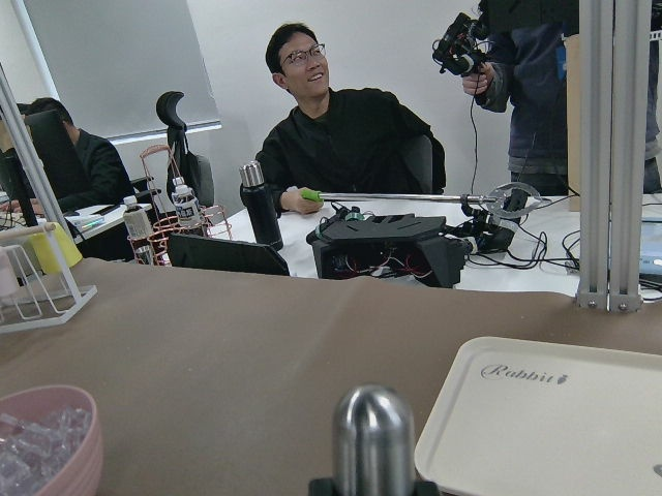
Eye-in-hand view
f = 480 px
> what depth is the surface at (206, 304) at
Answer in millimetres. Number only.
845
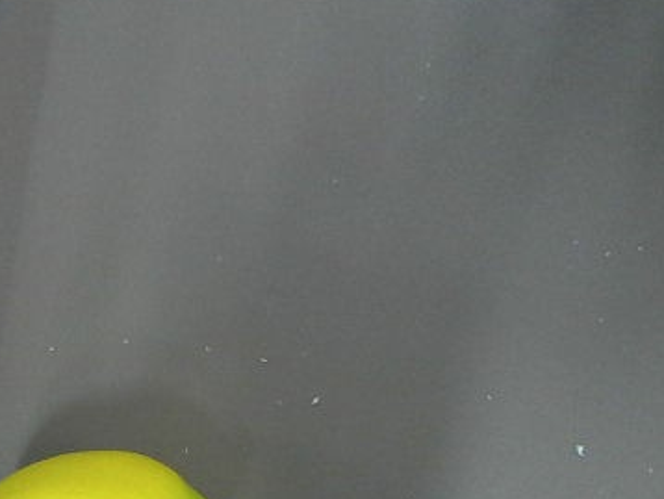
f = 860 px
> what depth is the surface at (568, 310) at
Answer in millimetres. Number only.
309
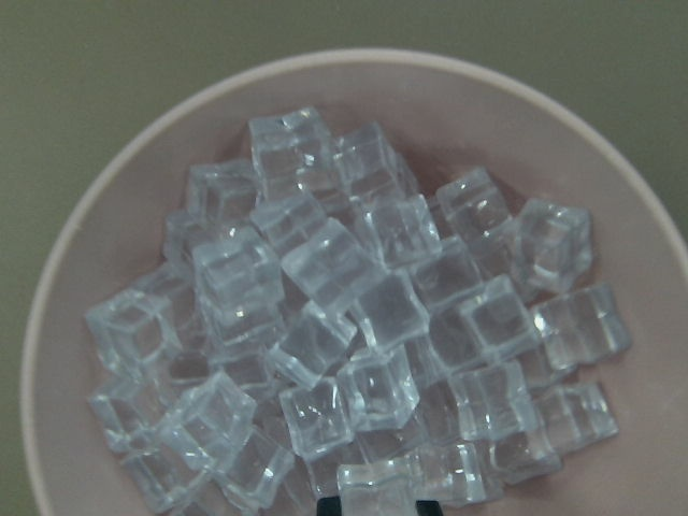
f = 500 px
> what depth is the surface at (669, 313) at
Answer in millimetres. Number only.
152
